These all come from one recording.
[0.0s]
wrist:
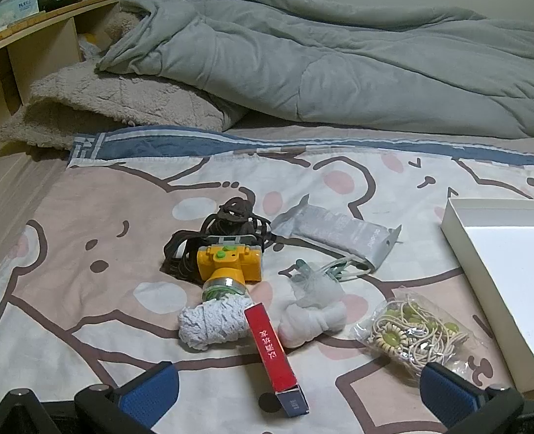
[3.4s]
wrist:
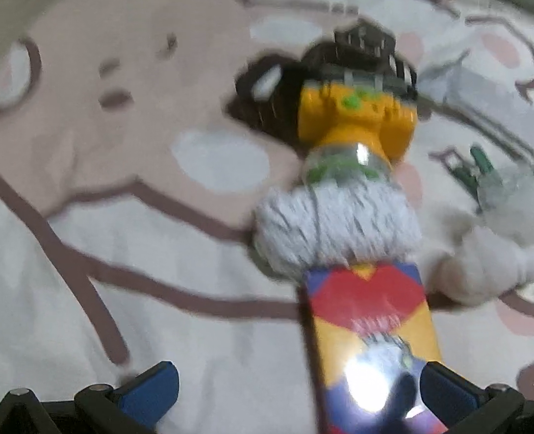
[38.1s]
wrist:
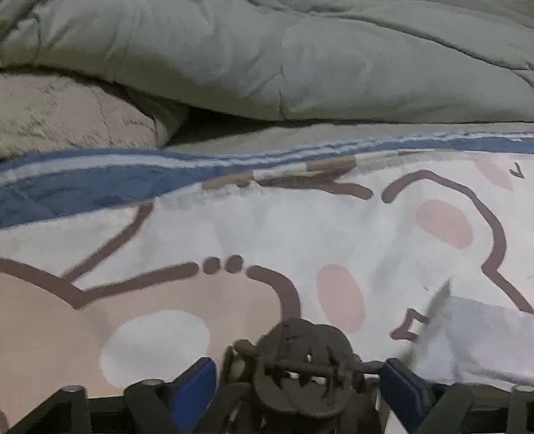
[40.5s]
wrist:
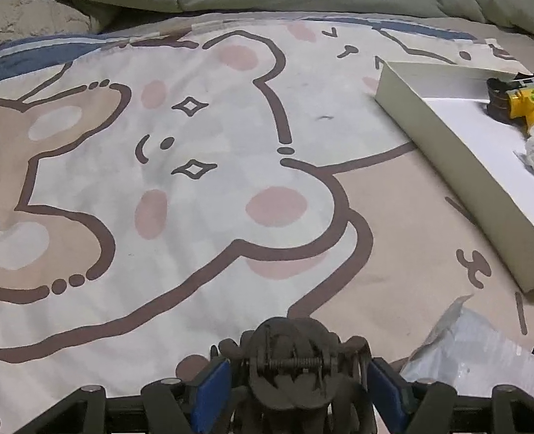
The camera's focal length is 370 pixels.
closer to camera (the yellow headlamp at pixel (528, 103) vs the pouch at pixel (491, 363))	The pouch.
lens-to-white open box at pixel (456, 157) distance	28.3 cm.
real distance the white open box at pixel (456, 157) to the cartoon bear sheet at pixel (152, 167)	26.0 cm.
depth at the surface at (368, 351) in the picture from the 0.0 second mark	32.7 cm.
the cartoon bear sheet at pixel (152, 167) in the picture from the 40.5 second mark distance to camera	30.6 cm.
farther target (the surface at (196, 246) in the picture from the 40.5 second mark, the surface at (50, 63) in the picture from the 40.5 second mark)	The surface at (50, 63) in the picture from the 40.5 second mark.
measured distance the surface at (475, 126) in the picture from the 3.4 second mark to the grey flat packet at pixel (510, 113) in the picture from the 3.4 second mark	3.5 cm.
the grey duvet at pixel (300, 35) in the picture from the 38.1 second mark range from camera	45.2 cm.
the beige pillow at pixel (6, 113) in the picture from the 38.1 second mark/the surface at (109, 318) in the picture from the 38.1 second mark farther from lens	The beige pillow at pixel (6, 113) in the picture from the 38.1 second mark.
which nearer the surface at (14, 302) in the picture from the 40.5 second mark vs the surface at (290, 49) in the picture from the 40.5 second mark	The surface at (14, 302) in the picture from the 40.5 second mark.
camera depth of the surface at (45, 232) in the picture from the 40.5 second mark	25.2 cm.
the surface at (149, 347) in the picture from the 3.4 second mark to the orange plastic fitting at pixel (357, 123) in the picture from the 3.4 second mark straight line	16.2 cm.
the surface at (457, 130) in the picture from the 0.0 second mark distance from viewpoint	73.0 cm.
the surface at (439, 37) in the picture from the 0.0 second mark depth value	86.0 cm.
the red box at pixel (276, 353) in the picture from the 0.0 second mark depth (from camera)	27.9 cm.
